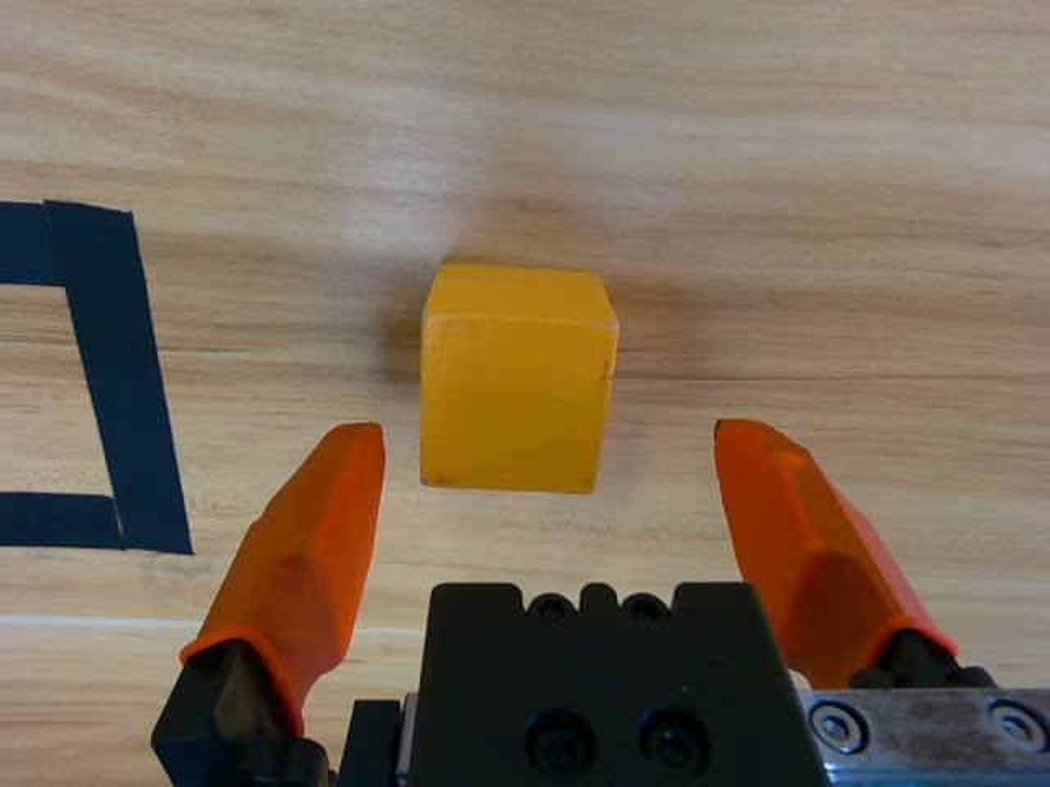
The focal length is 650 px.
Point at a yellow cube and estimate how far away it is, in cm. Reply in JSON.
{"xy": [519, 340], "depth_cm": 12.4}
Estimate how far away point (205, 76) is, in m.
0.14
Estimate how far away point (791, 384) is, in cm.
17.6
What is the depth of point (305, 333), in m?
0.17
